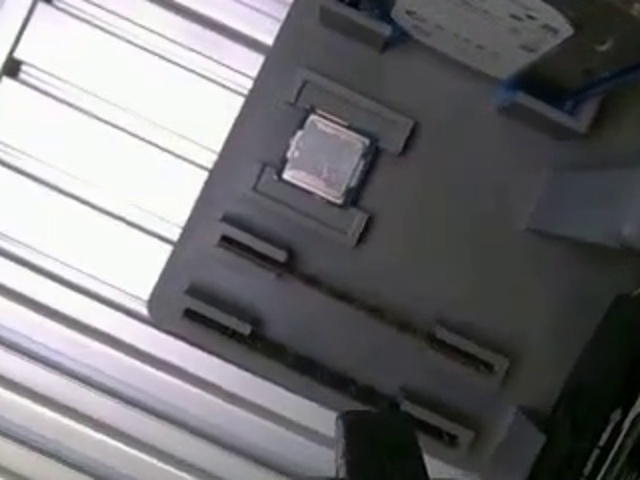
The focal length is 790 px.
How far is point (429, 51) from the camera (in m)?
0.37
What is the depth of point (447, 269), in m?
0.37
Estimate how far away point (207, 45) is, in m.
0.37
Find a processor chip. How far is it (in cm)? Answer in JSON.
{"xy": [329, 155], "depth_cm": 35.6}
